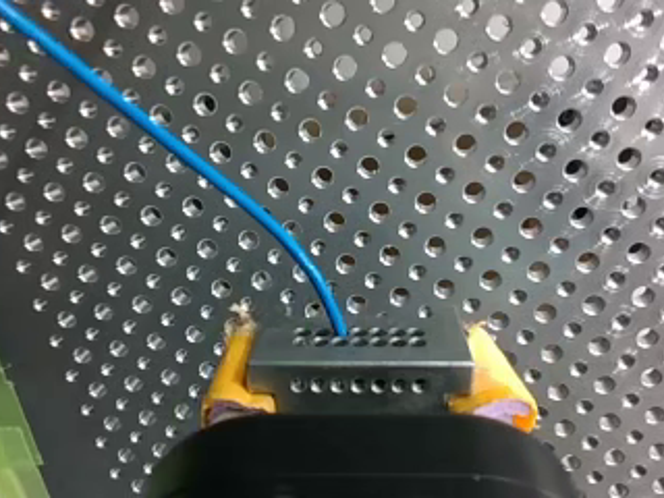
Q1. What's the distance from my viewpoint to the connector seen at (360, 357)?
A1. Approximately 111 millimetres.

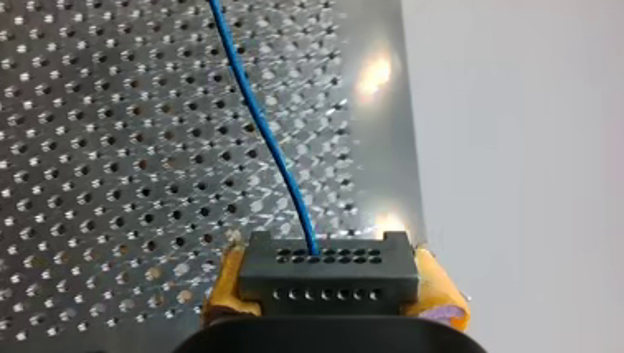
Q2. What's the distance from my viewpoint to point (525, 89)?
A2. Approximately 436 millimetres.

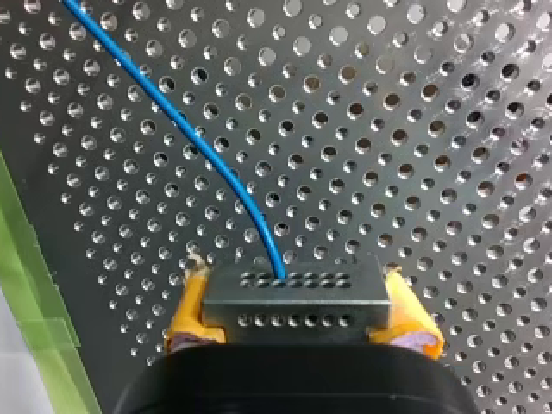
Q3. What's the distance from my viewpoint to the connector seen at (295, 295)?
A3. Approximately 112 millimetres.

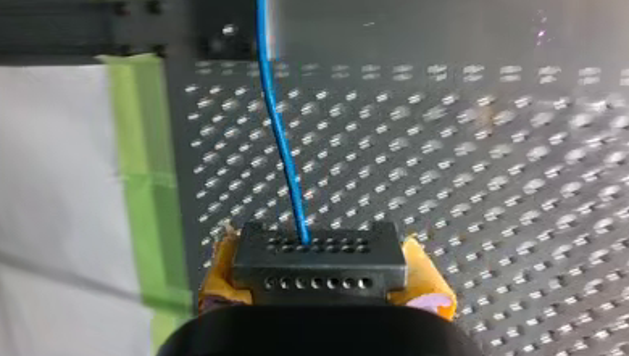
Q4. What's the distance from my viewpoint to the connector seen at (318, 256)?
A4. Approximately 115 millimetres.

